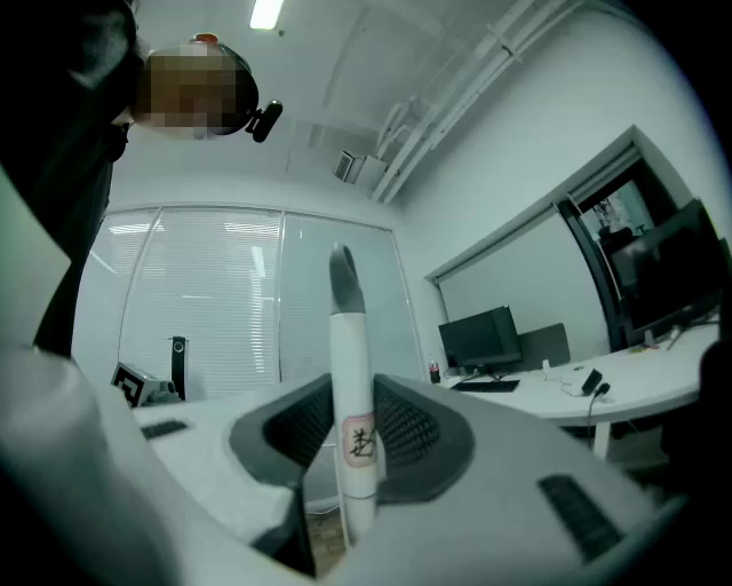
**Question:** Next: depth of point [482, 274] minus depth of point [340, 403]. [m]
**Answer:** About 1.22 m

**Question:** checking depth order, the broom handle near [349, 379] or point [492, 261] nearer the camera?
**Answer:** The broom handle near [349, 379]

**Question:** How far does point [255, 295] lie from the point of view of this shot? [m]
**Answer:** About 1.09 m

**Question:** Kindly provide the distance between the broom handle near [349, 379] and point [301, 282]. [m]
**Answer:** About 1.25 m

